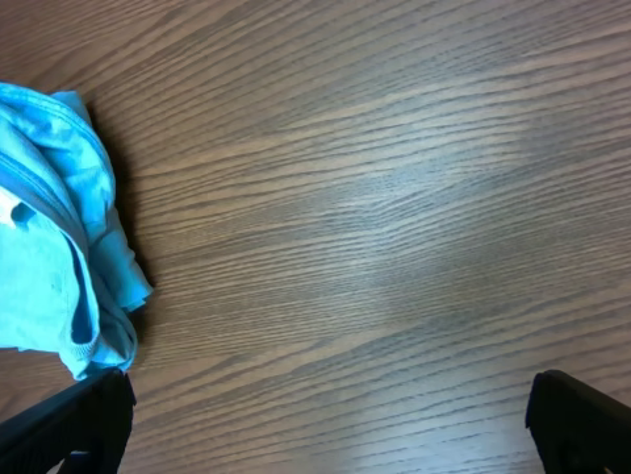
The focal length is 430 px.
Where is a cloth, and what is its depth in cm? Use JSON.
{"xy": [46, 282], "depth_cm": 30.7}
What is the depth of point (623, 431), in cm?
6.6
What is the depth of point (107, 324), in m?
0.323
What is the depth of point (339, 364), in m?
0.321
